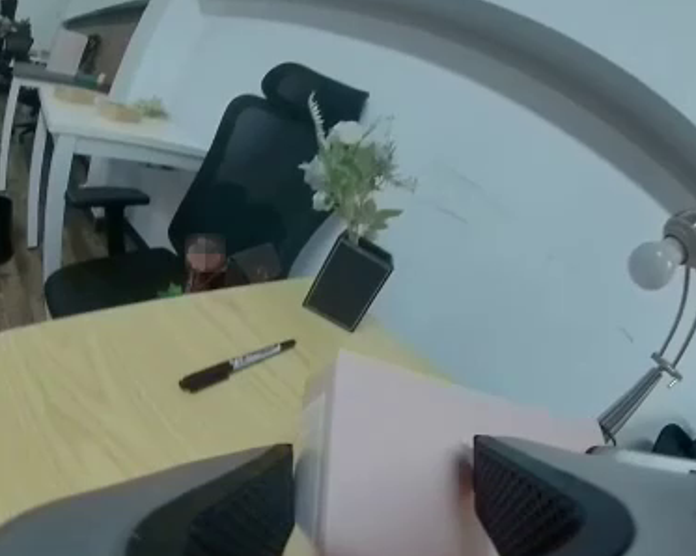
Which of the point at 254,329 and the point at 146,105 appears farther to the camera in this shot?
the point at 146,105

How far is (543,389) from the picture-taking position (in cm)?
67.1

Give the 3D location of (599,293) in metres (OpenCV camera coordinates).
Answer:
(0.672, 0.027, 0.588)

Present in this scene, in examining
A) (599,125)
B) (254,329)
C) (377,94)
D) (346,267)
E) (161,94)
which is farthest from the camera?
(161,94)

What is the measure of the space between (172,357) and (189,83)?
157.8 cm

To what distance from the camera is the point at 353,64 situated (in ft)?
2.74

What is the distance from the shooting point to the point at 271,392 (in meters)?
0.25

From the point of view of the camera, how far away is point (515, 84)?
0.63 meters

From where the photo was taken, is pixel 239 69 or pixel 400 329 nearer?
pixel 400 329

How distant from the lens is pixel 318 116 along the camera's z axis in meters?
0.38

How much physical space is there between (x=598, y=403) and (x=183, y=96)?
212.7 cm

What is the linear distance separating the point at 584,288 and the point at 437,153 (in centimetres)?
55.6

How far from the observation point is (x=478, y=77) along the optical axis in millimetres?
675

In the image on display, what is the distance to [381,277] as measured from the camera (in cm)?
38.4

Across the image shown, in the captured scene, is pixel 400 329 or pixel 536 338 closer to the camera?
pixel 536 338

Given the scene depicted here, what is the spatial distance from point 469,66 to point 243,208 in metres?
0.78

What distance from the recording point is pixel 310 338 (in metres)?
0.35

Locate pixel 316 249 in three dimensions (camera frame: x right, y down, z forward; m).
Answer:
(-0.106, -0.098, 0.948)

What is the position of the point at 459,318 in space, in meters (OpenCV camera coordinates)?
(0.325, 0.114, 0.773)

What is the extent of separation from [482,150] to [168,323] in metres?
0.81

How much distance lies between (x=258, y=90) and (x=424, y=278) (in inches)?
38.13

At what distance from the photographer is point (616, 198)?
1.797 feet

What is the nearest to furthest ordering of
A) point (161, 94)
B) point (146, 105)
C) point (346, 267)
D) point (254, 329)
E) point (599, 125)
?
point (254, 329), point (346, 267), point (599, 125), point (146, 105), point (161, 94)
